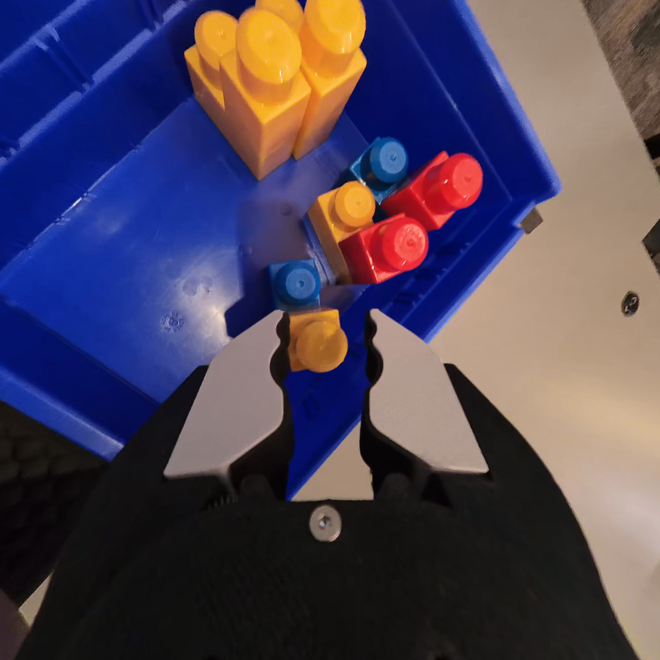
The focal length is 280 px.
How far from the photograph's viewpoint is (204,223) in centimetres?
20.0

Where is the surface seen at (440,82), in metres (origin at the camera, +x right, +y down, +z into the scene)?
(0.062, -0.138, 0.154)

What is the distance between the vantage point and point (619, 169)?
30.2 cm

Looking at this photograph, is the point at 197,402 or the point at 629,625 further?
the point at 629,625

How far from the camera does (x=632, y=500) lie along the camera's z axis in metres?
0.444

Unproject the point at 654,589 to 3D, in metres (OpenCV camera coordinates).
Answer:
(0.588, 0.469, 0.502)

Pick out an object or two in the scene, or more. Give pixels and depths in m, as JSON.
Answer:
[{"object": "blue plastic bin", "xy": [107, 250], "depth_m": 0.187}, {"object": "blue one-stud block", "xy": [296, 284], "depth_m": 0.167}, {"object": "small yellow one-stud block", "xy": [318, 339], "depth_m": 0.140}]

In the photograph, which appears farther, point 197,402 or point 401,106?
point 401,106

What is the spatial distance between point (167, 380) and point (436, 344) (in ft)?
0.775

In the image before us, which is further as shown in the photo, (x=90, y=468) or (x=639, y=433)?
(x=639, y=433)

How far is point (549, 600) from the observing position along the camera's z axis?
42mm

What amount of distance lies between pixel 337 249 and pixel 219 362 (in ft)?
0.419

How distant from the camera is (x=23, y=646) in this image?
0.040 metres

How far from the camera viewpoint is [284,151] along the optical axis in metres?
0.186

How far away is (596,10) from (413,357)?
1.915 metres

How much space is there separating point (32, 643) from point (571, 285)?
0.422 m

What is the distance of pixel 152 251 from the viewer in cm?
19.4

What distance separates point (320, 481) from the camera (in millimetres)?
258
